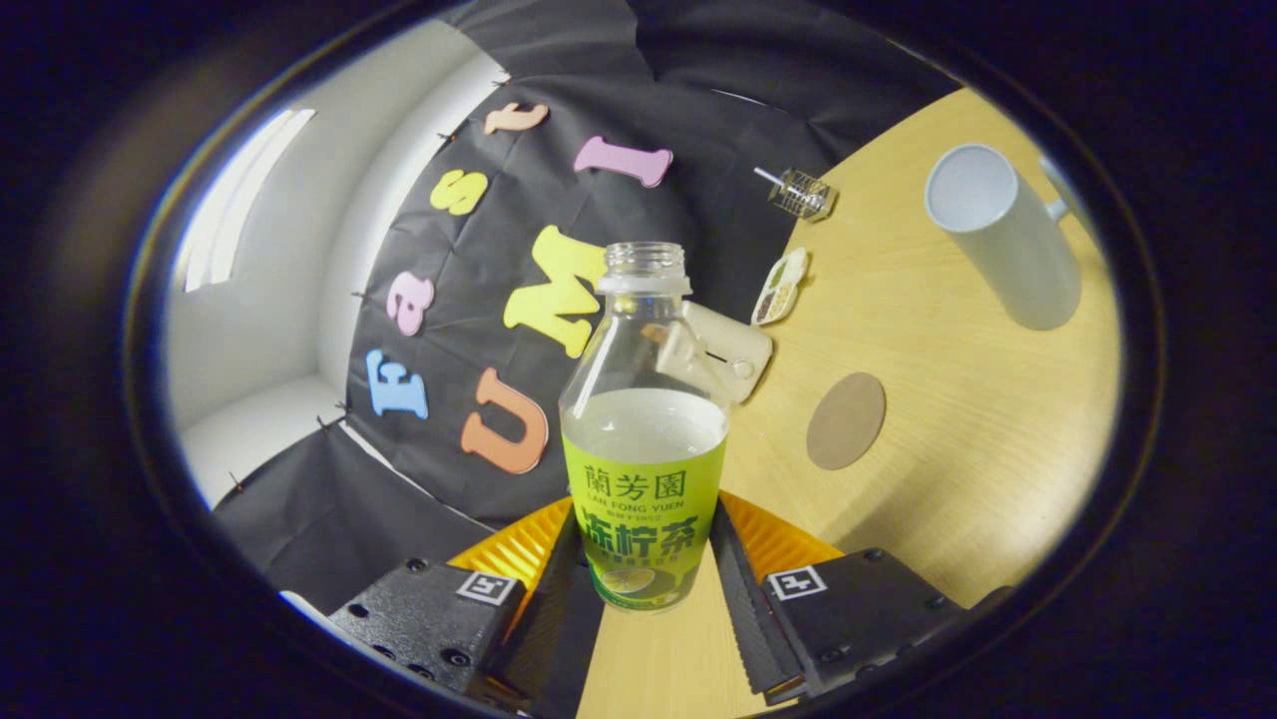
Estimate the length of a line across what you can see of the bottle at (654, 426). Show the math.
True span ≈ 5.4 cm
Edge pixels: (560, 414), (725, 436)
Span in the image = sqrt((725 - 560)^2 + (436 - 414)^2) = 166 px
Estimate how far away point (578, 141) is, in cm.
75.0
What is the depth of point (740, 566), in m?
0.078
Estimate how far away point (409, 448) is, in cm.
89.0
